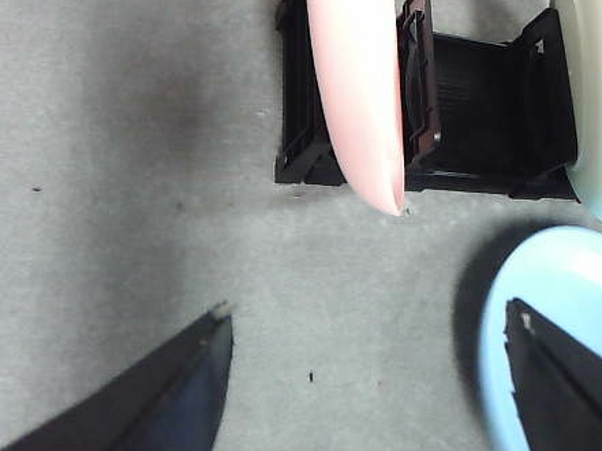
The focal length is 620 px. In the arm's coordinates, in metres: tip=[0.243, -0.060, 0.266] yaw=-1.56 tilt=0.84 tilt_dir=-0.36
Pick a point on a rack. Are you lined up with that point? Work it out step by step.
Rack: pixel (470, 123)
Where the gripper would land if it went straight down: (206, 398)
Error right in the image ≈ 0.163 m
Error up in the image ≈ 0.184 m
Image right, in the arm's axes = (cos(yaw), sin(yaw)) = (cos(-1.56), sin(-1.56)) = (0.011, -1.000)
Image up, in the arm's axes = (-sin(yaw), cos(yaw)) = (1.000, 0.011)
Move = error right × image right + error up × image up = 0.163 × (0.011, -1.000) + 0.184 × (1.000, 0.011) = (0.186, -0.161) m
Goal = tip + move = (0.243, -0.060) + (0.186, -0.161) = (0.429, -0.221) m
Distance to move = √(0.186² + (-0.161)²) = 0.246 m
Lined up (within 0.02 m)? 0.246 ≥ 0.02, so no
